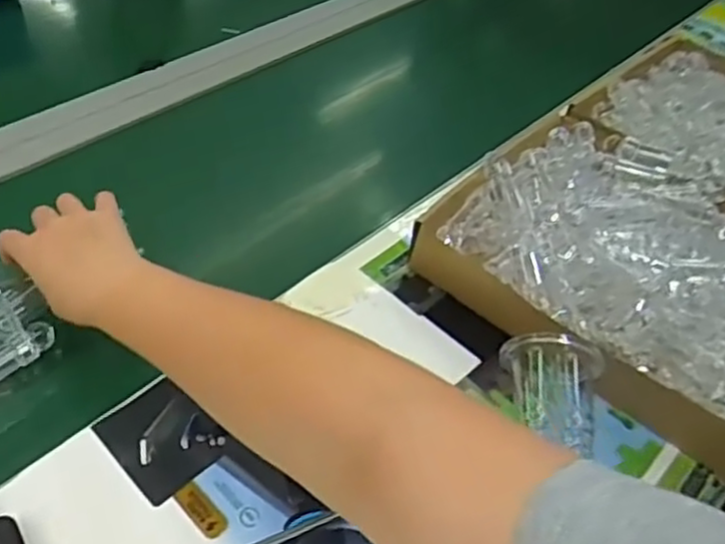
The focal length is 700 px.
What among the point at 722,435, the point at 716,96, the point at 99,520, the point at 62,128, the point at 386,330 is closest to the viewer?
the point at 99,520

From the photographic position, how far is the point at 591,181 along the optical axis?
73.5 cm

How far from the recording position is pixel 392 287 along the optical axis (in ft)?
2.12

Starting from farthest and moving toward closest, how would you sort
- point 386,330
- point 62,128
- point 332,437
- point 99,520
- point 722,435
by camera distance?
point 62,128 > point 386,330 > point 722,435 > point 99,520 > point 332,437

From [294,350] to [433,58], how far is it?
980 mm

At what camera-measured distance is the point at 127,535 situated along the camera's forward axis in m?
0.45

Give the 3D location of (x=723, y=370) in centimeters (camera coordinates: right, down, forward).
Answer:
(26.0, 6.9, 55.7)

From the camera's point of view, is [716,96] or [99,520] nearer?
[99,520]

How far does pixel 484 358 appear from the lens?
603 mm

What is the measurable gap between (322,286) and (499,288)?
15.1 centimetres

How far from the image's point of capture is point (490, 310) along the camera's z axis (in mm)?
613

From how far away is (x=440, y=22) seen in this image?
1173 mm

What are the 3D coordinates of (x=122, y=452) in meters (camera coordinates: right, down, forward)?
(-0.169, 0.126, 0.485)

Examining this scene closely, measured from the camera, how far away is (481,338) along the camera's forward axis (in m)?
0.62

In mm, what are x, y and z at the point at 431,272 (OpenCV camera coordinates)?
(60, -1, 639)

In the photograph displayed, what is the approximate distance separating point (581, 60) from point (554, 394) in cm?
110.2

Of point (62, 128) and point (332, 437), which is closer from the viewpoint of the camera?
point (332, 437)

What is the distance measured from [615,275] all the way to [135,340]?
15.10 inches

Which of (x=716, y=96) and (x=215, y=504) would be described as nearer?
(x=215, y=504)

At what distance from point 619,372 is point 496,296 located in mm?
106

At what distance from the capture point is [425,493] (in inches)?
11.89

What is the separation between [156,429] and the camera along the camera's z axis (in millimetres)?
500

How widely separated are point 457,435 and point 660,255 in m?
0.35
